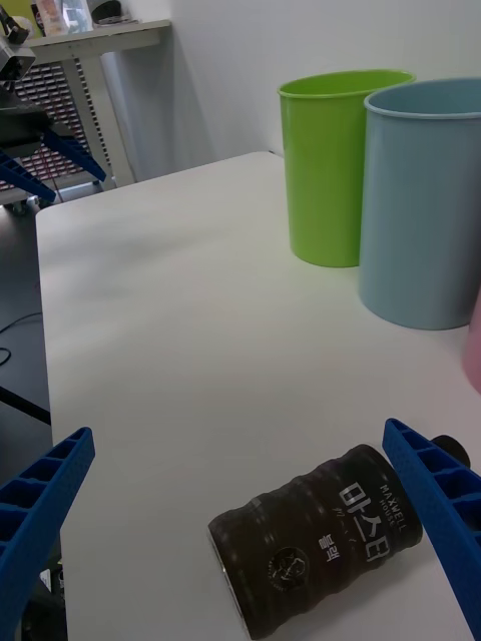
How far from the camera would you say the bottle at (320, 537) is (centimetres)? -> Approx. 22.5 centimetres.
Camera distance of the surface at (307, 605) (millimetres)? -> Approx. 223 millimetres.
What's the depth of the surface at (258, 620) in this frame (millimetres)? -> Approx. 210 millimetres.
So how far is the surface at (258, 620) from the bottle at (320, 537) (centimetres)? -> Approx. 5.4 centimetres.
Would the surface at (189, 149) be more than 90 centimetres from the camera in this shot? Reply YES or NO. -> YES.
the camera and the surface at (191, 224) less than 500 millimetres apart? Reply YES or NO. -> NO.
